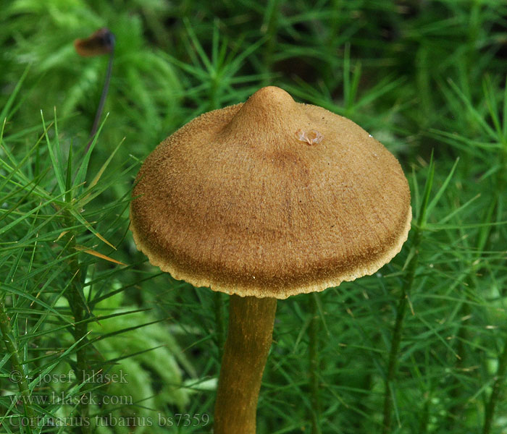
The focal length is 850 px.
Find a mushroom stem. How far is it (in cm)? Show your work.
Pixel: (244, 363)
Endpoints: (231, 432), (254, 296)
Span in pixels = sqrt((254 - 231)^2 + (432 - 296)^2) = 138 px
Real span ≈ 1.5 cm
Distance from the camera = focal length * real span / span in pixels = 850 * 1.5 / 138 = 9.2 cm
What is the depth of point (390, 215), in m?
0.081
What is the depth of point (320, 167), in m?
0.080
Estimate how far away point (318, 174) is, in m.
0.079
